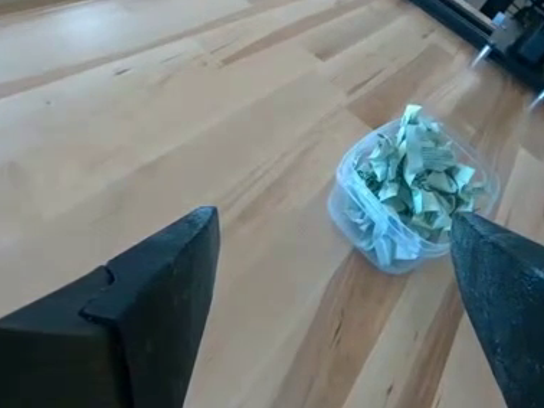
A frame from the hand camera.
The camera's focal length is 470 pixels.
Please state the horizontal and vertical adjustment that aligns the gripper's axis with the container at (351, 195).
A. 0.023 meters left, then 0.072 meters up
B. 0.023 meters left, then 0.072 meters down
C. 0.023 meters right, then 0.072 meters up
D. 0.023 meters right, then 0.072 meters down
D
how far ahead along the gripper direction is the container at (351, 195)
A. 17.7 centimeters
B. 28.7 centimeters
A
